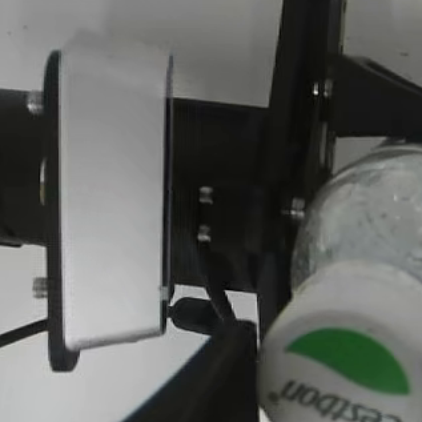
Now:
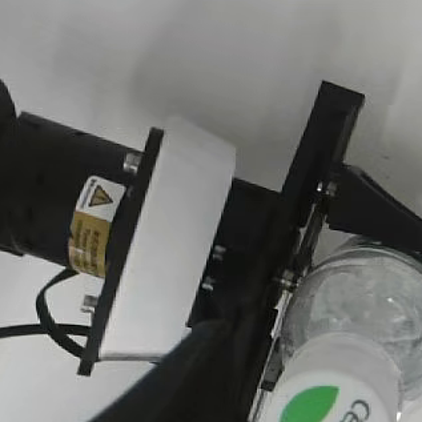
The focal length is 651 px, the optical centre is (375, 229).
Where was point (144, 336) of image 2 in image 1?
[113, 315]
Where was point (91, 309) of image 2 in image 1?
[44, 294]
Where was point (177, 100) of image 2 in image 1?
[158, 35]
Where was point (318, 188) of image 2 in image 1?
[314, 91]
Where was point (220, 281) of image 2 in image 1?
[218, 228]
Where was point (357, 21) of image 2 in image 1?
out of view
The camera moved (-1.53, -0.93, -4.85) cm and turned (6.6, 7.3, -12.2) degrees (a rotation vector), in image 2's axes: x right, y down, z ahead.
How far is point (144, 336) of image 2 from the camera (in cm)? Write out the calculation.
Match in image 1: (113, 315)
Lens distortion: small
Without the rotation = (113, 315) rotated by (-6.6, -7.3, 12.2) degrees = (-17, 328)
Parallax in x = -17 - 144 = -161 px
Pixels from centre = -17 - 375 = -392 px
Depth = (focal length · move right - pixels from centre · move ahead) / parallax = (651 · (-1.53) - (-392) · (-4.85)) / (-161) = (-996.03 - 1901.2) / (-161) = -2897.23 / (-161) = 18.0 cm
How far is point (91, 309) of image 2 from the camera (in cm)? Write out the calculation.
Match in image 1: (44, 294)
Lens distortion: small
Without the rotation = (44, 294) rotated by (-6.6, -7.3, 12.2) degrees = (-88, 291)
Parallax in x = -88 - 91 = -179 px
Pixels from centre = -88 - 375 = -463 px
Depth = (focal length · move right - pixels from centre · move ahead) / parallax = (651 · (-1.53) - (-463) · (-4.85)) / (-179) = (-996.03 - 2245.55) / (-179) = -3241.58 / (-179) = 18.1 cm
